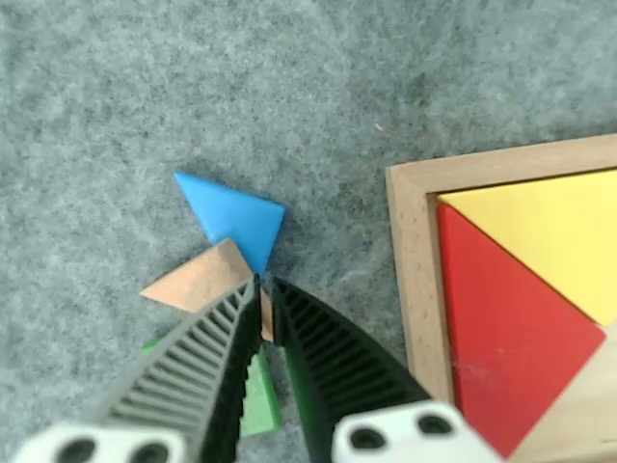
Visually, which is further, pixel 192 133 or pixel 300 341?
pixel 192 133

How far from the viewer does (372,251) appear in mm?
142

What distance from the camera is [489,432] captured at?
13.9cm

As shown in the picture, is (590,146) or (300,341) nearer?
(300,341)

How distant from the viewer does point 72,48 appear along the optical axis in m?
0.133

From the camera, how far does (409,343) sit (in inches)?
5.53

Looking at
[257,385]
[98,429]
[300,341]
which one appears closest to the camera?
[98,429]

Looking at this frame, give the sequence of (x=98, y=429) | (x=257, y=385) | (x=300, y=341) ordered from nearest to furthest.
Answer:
(x=98, y=429)
(x=300, y=341)
(x=257, y=385)

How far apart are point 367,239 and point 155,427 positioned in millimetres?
87

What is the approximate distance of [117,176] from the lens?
0.137 metres

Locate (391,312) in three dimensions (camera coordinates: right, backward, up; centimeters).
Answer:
(2.8, -14.4, -2.6)

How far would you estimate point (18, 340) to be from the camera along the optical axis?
14.1 cm

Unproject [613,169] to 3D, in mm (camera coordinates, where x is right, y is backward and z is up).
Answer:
(94, -133, 20)

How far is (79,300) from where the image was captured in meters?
0.140

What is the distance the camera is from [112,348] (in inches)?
5.58

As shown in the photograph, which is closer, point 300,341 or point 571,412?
point 300,341

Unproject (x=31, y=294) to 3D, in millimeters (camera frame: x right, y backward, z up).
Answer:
(-88, -140, -19)

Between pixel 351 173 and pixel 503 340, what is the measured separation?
70 mm

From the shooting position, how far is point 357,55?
0.137 meters

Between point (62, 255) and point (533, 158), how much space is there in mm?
150

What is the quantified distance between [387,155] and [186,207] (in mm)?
66

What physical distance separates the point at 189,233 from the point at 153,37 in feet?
0.201

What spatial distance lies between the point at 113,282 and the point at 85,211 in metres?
0.024
